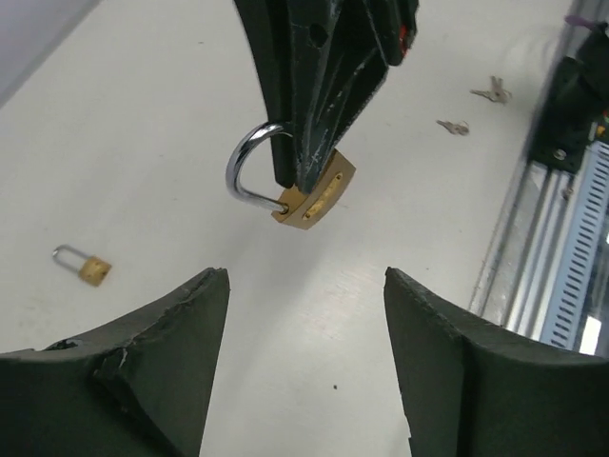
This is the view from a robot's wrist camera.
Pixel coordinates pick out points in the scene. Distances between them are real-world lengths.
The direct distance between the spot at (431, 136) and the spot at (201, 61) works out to 36.4 centimetres.
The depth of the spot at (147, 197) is 49.3 centimetres.
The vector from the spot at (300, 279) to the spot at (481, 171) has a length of 29.2 centimetres.
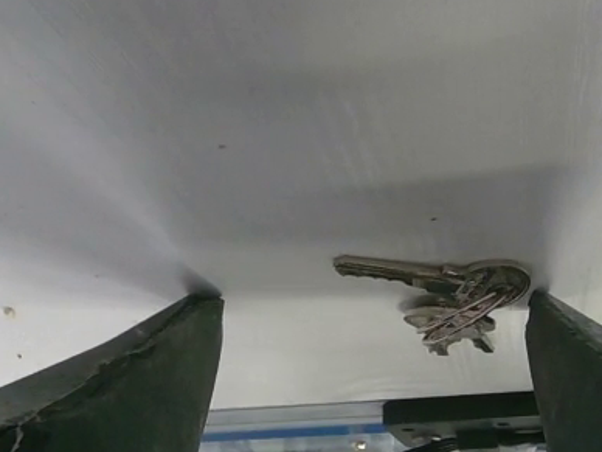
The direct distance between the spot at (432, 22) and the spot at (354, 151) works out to 2.7 centimetres.
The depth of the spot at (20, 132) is 9.4 centimetres.
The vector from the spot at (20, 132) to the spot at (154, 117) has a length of 2.1 centimetres.
